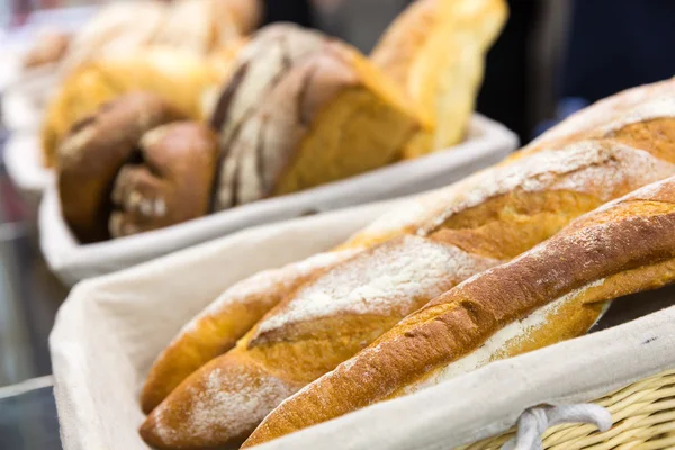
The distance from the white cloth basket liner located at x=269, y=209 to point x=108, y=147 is 15.7 cm.
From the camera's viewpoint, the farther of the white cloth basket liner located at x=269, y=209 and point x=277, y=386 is the white cloth basket liner located at x=269, y=209.
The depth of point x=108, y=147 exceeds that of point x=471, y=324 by 32.7 cm.
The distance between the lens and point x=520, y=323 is 59.3 cm.
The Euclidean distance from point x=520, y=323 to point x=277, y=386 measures 15.3 cm.
